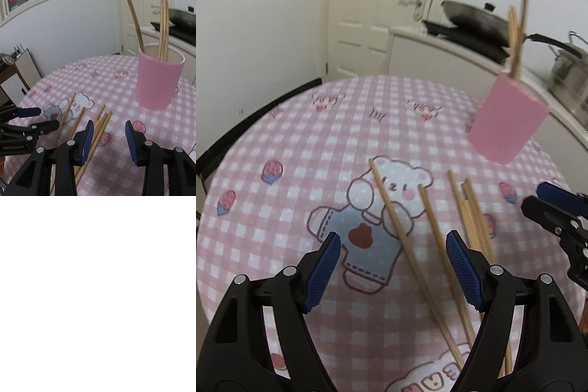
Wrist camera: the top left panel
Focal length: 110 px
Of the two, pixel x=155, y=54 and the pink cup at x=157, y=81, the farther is pixel x=155, y=54.
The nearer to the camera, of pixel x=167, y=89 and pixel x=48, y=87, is pixel x=167, y=89.
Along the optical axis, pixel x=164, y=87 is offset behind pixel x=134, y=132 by 5 centimetres.
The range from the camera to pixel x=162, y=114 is 17 centimetres.
